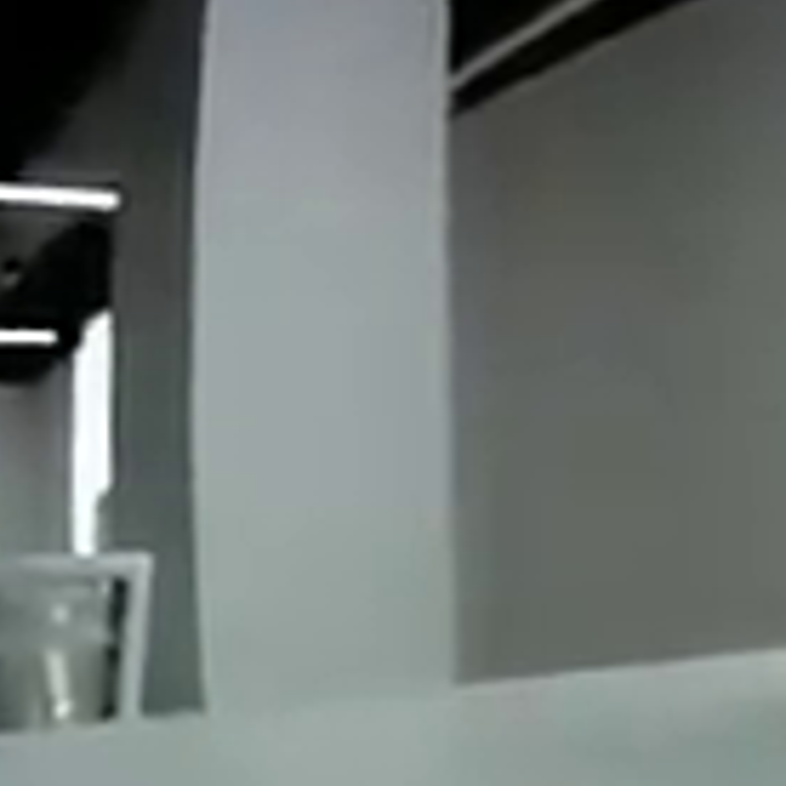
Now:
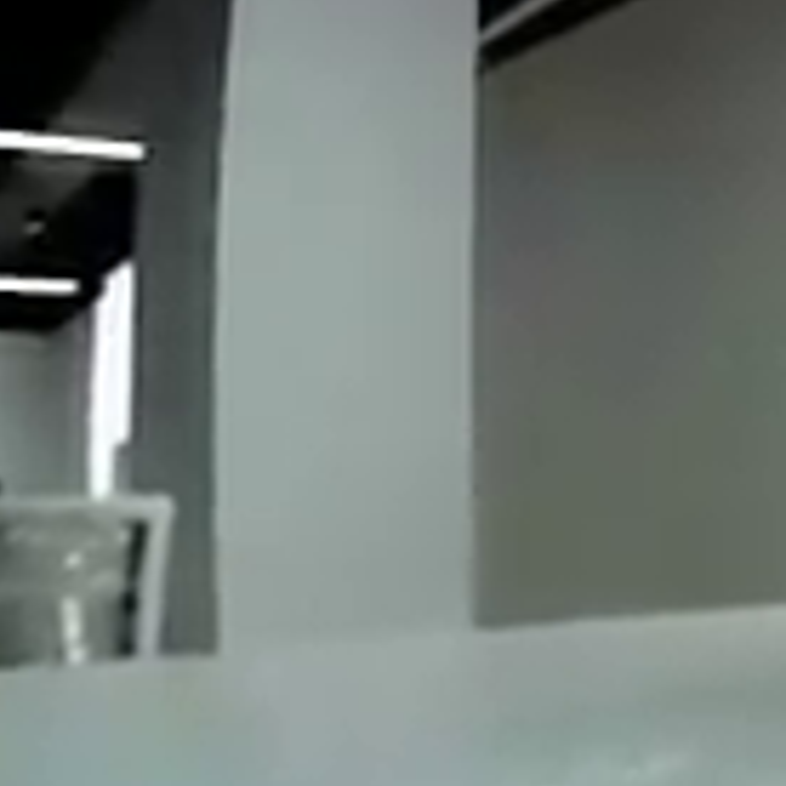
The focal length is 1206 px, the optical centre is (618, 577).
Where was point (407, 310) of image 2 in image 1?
[384, 359]
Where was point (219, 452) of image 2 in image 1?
[199, 506]
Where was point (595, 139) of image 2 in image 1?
[568, 183]
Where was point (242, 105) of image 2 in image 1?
[214, 154]
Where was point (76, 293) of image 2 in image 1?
[55, 344]
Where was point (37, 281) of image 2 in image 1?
[16, 332]
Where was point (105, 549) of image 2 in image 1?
[89, 603]
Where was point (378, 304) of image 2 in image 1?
[356, 354]
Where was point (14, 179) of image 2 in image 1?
out of view
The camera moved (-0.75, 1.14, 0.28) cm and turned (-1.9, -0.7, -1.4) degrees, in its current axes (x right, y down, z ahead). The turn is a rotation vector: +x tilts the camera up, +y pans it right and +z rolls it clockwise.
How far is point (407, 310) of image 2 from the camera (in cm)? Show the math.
Same point in image 1: (384, 359)
Lens distortion: small
Corrected for the turn = (384, 359) rotated by (1.9, 0.7, 1.4) degrees = (404, 312)
Shift in x = 404 - 407 = -3 px, too small to triangulate
Depth ≈ 298.9 cm
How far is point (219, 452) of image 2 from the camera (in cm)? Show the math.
Same point in image 1: (199, 506)
Lens distortion: too large to triangulate
Depth ≈ 271.7 cm
